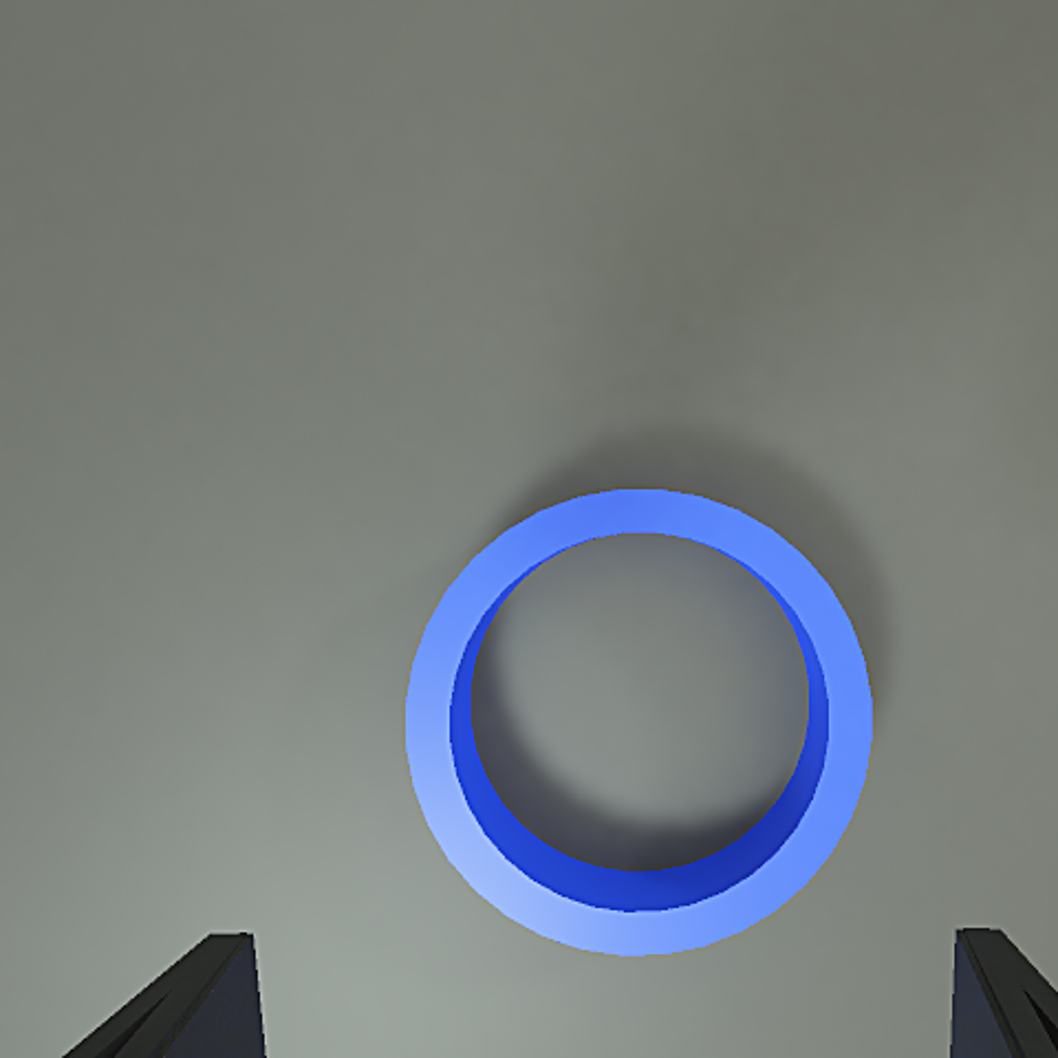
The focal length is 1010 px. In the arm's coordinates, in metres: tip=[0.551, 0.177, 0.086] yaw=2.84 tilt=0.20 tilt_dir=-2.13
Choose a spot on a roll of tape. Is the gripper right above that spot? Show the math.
Roll of tape: pixel (638, 895)
Spot straight below the gripper: (623, 759)
Gap right in the image ≈ 0.004 m
Gap up in the image ≈ -0.025 m
Image right, in the arm's axes = (cos(yaw), sin(yaw)) = (cos(2.84), sin(2.84)) = (-0.955, 0.297)
Image up, in the arm's axes = (-sin(yaw), cos(yaw)) = (-0.297, -0.955)
Move = gap right · image right + gap up · image up = 0.004 · (-0.955, 0.297) + (-0.025) · (-0.297, -0.955) = (0.004, 0.025) m
New position = tip + move = (0.551, 0.177) + (0.004, 0.025) = (0.555, 0.202) m
Length of the move = √(0.004² + 0.025²) = 0.025 m
Lined up (within 0.02 m)? 0.025 ≥ 0.02, so no
